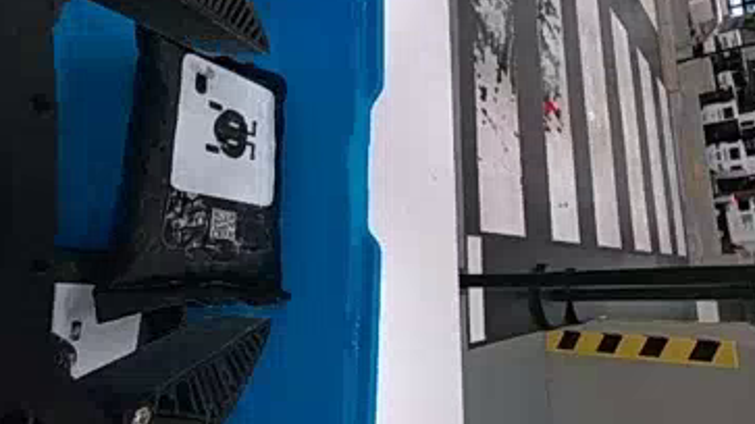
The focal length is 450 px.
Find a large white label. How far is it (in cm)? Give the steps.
Location: (225, 136)
Edge pixels: (221, 197), (233, 73)
Size in pixels = √((233 − 221)² + (197 − 73)²) = 125 px
Actual size ≈ 6.4 cm
Distance = focal length × actual size / size in pixels = 450 × 6.4 / 125 = 23.0 cm
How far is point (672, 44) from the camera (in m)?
5.722
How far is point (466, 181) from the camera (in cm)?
184.7
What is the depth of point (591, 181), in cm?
307.3
